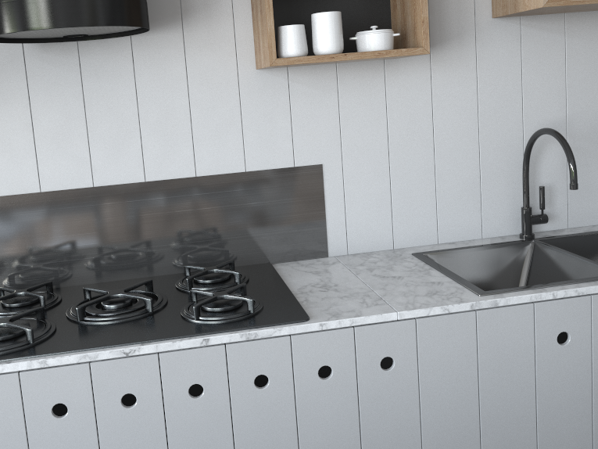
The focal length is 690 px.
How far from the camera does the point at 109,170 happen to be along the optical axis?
6.62 feet

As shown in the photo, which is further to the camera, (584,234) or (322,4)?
(584,234)

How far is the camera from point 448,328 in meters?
1.71

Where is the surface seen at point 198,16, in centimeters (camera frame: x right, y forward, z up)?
(-30, 199, 61)

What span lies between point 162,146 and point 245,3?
49cm

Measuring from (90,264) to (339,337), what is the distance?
841mm

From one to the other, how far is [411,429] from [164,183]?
975 millimetres

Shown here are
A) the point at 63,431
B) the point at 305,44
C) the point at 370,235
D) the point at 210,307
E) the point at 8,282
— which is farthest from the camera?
the point at 370,235

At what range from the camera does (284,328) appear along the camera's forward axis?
162 cm

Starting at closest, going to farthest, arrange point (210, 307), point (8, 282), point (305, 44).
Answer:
point (210, 307)
point (305, 44)
point (8, 282)

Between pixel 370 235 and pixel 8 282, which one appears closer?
pixel 8 282

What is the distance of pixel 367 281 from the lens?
1.93 m

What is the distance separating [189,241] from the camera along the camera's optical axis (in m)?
2.11

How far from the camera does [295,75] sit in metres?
2.08

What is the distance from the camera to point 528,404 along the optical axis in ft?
5.89

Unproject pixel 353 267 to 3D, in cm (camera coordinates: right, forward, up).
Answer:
(16, 208, -13)

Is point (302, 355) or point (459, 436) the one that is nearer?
point (302, 355)

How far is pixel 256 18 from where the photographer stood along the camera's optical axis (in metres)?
1.96

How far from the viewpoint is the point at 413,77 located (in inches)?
85.2

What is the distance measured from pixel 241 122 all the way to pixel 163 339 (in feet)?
2.54

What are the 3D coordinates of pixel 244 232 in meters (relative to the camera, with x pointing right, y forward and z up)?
(-0.17, 2.14, -0.02)

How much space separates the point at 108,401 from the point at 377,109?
3.86 ft

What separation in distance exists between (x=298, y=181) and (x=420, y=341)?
0.68m
